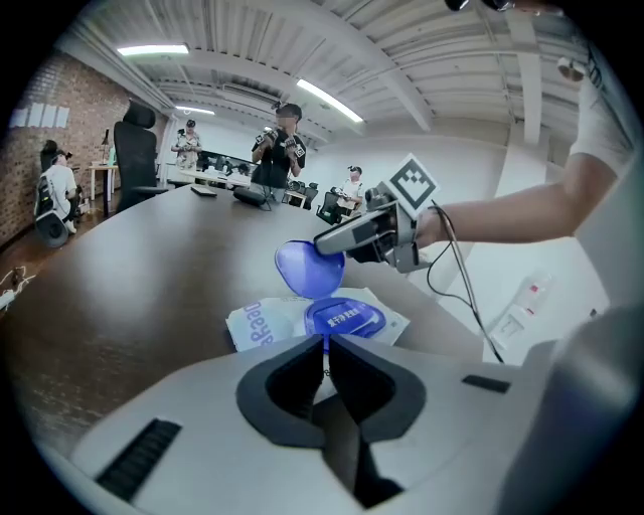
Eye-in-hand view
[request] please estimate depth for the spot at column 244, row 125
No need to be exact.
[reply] Maybe 3.7 m.
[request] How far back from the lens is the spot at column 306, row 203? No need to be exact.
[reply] Its depth is about 4.2 m.
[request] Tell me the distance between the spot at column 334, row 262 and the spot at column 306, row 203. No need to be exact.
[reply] Roughly 4.3 m in a straight line.
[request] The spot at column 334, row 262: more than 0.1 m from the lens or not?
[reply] yes
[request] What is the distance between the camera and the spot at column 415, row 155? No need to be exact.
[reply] It's roughly 2.1 m from the lens.
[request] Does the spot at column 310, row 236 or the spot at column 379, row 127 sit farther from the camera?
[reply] That would be the spot at column 379, row 127.
